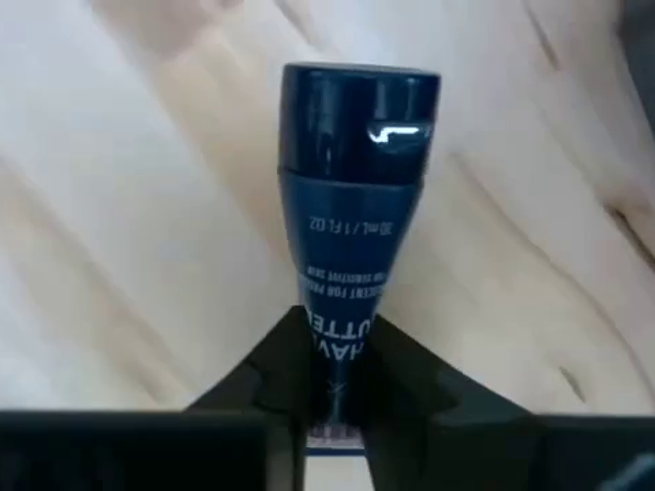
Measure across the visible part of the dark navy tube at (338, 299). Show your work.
Real span ≈ 6.9 cm
Edge pixels: (324, 437), (362, 66)
Apparent span = √((362 − 324)² + (437 − 66)²) = 373 px
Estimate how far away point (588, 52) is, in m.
0.112
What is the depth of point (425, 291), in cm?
12.2
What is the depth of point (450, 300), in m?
0.123
